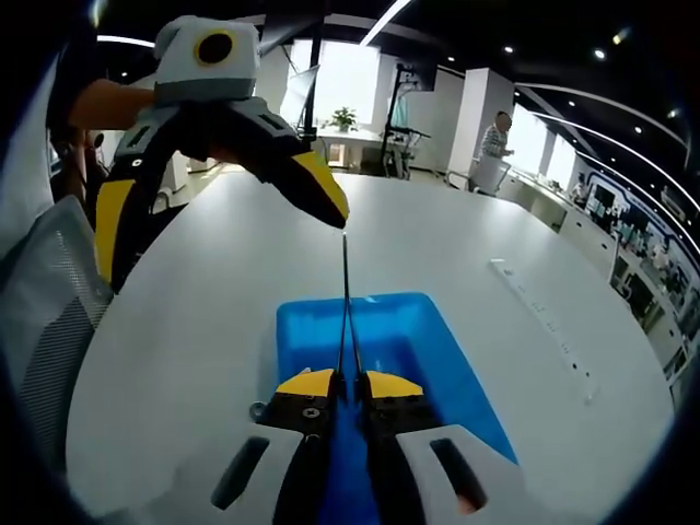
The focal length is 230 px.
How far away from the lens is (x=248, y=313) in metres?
0.21

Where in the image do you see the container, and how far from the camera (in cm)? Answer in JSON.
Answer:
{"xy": [417, 339], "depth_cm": 18.9}

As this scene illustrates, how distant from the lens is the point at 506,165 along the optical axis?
1827 mm

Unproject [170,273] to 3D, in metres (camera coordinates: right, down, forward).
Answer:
(-0.234, 0.008, 0.232)

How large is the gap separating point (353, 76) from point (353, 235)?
424.5 cm

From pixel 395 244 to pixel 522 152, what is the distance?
526.7 centimetres

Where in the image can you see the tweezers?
(346, 305)

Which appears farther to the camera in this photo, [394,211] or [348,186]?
[348,186]

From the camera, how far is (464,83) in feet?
10.02

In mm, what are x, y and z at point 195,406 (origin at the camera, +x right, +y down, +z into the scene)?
(-120, 107, 124)

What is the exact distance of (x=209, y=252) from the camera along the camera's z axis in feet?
0.91

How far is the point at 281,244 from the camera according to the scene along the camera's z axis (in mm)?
315

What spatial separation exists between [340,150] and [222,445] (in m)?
3.79

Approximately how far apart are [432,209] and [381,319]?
1.330 ft

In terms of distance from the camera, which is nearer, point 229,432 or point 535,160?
point 229,432

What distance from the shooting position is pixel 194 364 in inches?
5.99

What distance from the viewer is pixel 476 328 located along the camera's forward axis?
22.9 cm

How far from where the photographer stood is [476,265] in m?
0.34

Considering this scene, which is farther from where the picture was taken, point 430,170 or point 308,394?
point 430,170
